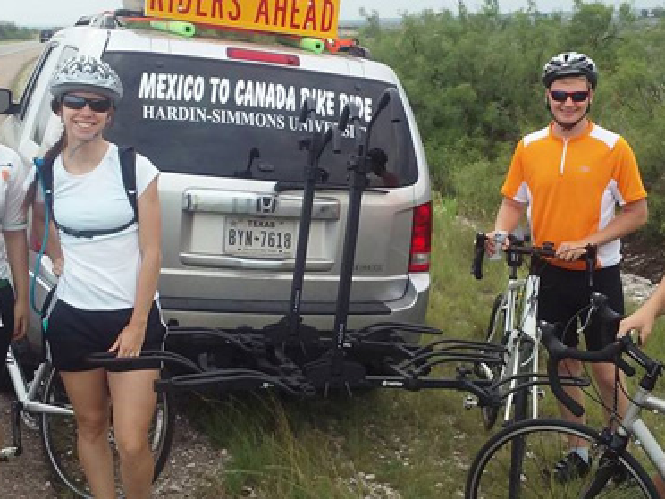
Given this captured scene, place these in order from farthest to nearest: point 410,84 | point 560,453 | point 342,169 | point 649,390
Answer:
point 410,84, point 342,169, point 560,453, point 649,390

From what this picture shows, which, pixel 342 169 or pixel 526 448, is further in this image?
pixel 342 169

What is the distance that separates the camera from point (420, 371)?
13.8 feet

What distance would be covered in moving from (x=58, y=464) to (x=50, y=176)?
1.49 m

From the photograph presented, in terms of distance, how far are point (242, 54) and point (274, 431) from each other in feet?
6.24

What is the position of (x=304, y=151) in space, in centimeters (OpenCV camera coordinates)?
(-13, -47, 456)

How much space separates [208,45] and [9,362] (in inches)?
71.0

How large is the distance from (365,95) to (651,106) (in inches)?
388

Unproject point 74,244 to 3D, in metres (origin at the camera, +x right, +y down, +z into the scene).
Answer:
(-0.93, -0.02, 3.45)

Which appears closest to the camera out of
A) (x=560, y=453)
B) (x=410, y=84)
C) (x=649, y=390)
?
(x=649, y=390)

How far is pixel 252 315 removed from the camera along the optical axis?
450 centimetres

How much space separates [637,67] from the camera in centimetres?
1360

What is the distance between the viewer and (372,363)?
4428 mm

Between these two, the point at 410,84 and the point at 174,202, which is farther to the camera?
the point at 410,84

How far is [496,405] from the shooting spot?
405 cm

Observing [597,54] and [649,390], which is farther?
[597,54]

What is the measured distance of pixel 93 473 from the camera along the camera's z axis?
3658mm

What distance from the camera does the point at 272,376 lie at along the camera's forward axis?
3924 millimetres

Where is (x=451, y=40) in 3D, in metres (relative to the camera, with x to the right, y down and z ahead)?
(2.16, -3.81, 17.18)

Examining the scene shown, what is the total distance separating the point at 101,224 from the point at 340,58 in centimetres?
214

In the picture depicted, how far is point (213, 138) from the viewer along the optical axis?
4.51 meters

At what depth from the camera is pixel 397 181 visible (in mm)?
4739

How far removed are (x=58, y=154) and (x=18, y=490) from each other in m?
1.68
